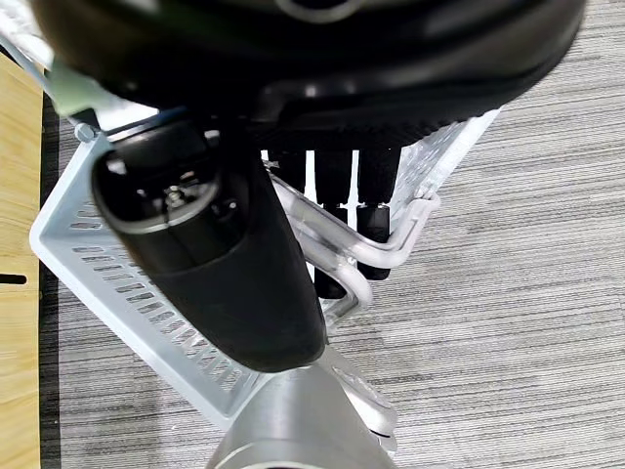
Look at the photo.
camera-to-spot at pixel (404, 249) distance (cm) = 11
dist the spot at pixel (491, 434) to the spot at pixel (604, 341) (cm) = 27
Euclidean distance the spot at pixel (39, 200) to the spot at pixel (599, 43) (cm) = 123
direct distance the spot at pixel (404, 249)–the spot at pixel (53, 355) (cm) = 78
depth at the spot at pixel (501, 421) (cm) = 53
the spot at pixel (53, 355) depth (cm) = 60
